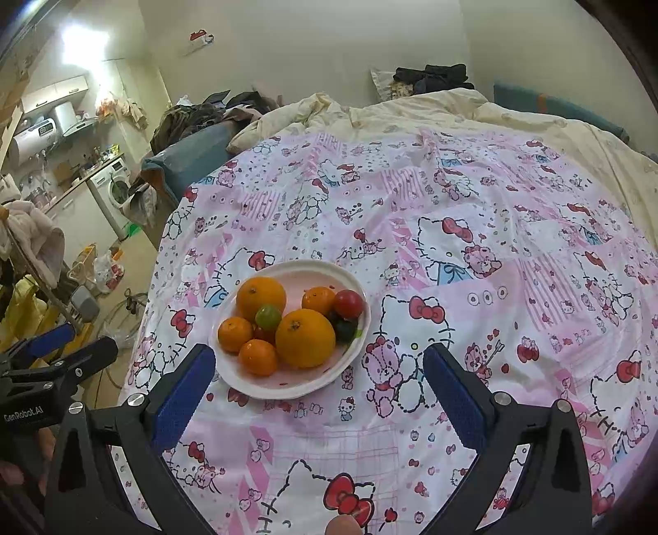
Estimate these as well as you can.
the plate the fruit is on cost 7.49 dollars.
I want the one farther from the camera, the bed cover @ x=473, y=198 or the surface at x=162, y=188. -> the surface at x=162, y=188
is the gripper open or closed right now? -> it's open
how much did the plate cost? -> the plate cost 7.49 dollars.
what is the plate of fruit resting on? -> the hello kitty bedspread
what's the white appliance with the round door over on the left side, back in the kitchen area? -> it's a front-loading washing machine.
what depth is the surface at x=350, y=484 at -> 15.9 centimetres
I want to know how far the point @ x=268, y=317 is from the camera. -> 26.9 centimetres
